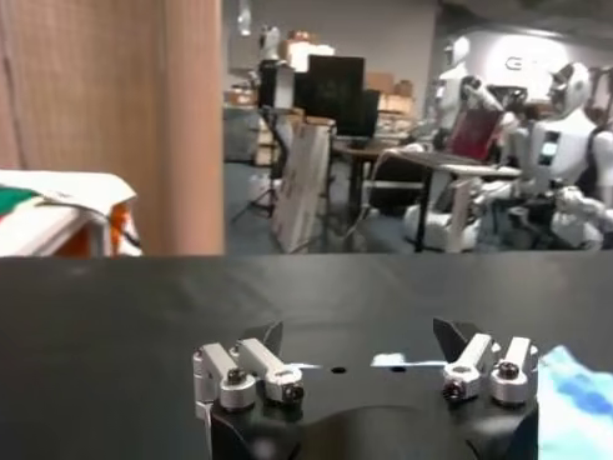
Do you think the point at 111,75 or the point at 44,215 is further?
the point at 111,75

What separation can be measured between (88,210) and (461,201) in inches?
67.41

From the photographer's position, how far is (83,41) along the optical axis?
176.5 cm

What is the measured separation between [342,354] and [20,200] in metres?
0.699

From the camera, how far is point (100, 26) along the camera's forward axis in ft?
5.855

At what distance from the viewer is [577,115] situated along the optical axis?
84.23 inches

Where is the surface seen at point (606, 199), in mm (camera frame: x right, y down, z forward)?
(1595, -163, 2027)

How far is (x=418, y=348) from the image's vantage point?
17.23 inches

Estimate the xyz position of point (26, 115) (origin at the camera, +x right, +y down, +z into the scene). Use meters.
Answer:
(-1.106, -0.453, 1.732)

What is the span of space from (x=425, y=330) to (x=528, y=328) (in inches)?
5.38

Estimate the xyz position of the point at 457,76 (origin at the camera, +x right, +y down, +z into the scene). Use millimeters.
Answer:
(1338, -1350, 3507)

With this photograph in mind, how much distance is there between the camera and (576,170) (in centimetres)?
212.8

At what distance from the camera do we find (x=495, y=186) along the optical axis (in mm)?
2534

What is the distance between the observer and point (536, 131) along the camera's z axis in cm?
230.7

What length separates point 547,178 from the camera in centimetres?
221.4

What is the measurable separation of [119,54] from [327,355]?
6.159 feet

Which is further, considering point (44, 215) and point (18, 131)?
point (18, 131)

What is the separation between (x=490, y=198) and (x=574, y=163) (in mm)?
525

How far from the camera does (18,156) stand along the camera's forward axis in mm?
1759

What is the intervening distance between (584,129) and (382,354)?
90.78 inches
